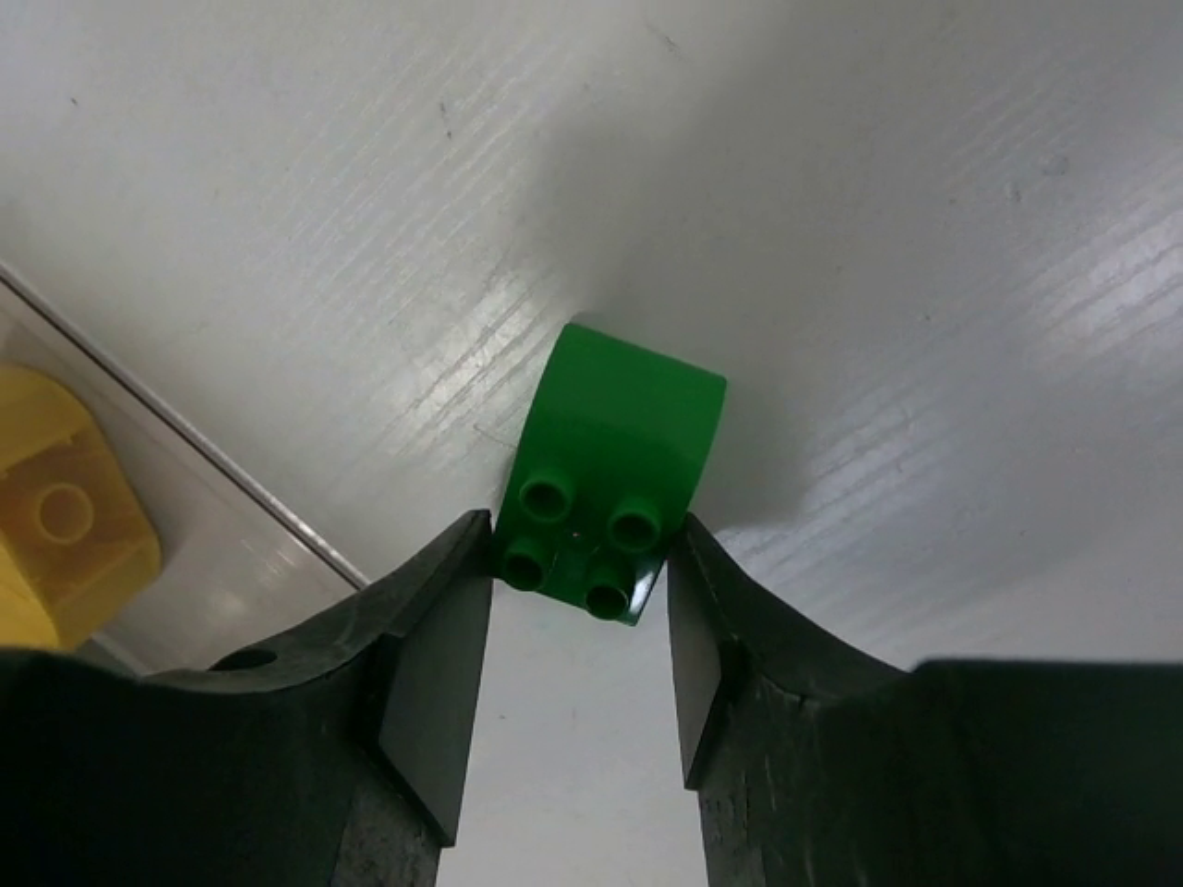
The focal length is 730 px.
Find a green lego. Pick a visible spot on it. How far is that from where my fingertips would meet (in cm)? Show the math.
Where the fingertips would meet: pixel (579, 531), depth ~ 14.9 cm
Green lego: pixel (621, 420), depth ~ 12.6 cm
Forward = object depth - fingertip depth = 12.6 - 14.9 = -2.3 cm
Right of the fingertips ~ 0.8 cm
Down from the fingertips ~ -2.2 cm
Straight-line distance = sqrt(forward**2 + right**2 + down**2) = sqrt((-2.3)**2 + 0.8**2 + (-2.2)**2) = 3.3 cm
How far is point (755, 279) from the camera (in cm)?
12.5
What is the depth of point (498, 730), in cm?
18.5
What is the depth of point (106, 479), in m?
0.162
